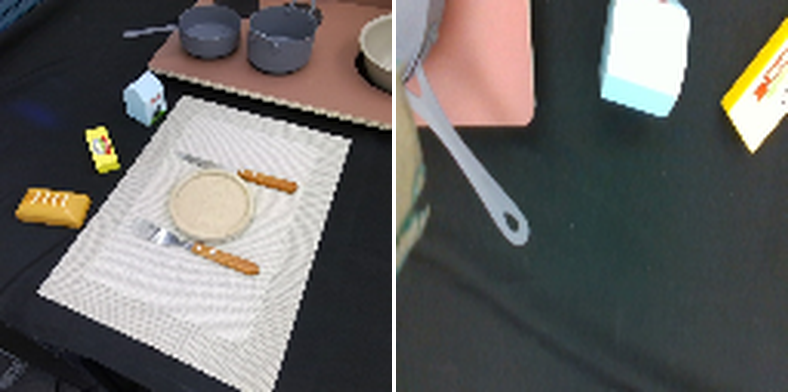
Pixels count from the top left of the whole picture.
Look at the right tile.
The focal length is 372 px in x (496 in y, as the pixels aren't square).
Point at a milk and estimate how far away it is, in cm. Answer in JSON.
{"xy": [645, 56], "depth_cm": 24.2}
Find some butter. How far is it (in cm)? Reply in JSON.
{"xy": [762, 87], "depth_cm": 29.6}
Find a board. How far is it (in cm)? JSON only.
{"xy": [480, 62], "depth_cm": 27.0}
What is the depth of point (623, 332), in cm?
38.5
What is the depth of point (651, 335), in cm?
38.8
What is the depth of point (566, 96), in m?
0.313
